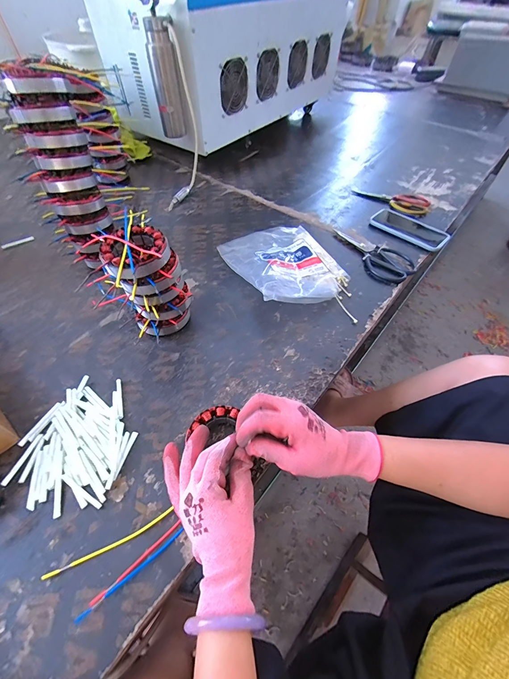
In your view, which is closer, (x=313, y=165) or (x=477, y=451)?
(x=477, y=451)

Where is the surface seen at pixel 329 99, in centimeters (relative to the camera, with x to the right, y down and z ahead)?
(30.2, -96.9, 119.2)

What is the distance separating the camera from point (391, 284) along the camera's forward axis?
57.5 centimetres

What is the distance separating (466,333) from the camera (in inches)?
47.19

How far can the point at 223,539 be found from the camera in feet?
0.89

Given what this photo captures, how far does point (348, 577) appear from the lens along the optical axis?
72.9cm

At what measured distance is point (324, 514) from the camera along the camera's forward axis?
82.3 centimetres

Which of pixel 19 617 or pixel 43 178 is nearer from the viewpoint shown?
pixel 19 617

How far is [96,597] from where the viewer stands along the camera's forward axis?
28.3cm

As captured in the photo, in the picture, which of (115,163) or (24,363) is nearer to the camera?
(24,363)

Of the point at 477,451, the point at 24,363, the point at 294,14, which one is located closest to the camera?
the point at 477,451

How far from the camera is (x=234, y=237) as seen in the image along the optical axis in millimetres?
667

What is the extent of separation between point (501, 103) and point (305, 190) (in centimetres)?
106.7

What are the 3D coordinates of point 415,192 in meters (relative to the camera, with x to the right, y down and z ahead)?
(0.431, -0.395, 0.793)

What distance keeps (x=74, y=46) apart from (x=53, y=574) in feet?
4.28

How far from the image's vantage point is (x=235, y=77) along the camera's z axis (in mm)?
774

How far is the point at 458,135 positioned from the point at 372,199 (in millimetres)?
593

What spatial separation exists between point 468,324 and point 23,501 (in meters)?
1.47

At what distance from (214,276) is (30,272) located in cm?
36.9

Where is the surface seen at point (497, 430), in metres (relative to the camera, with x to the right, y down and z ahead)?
(0.359, 0.134, 0.436)

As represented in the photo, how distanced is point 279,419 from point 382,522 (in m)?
0.33

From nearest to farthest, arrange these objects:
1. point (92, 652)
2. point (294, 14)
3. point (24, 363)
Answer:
point (92, 652)
point (24, 363)
point (294, 14)

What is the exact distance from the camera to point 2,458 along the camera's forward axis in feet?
1.20
